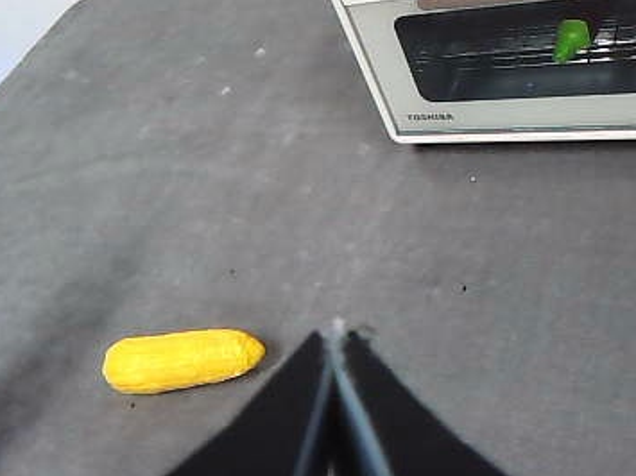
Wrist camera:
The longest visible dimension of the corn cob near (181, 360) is 13 cm.
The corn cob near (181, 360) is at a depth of 61 cm.
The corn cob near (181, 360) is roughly 4 cm across.
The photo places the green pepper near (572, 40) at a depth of 58 cm.
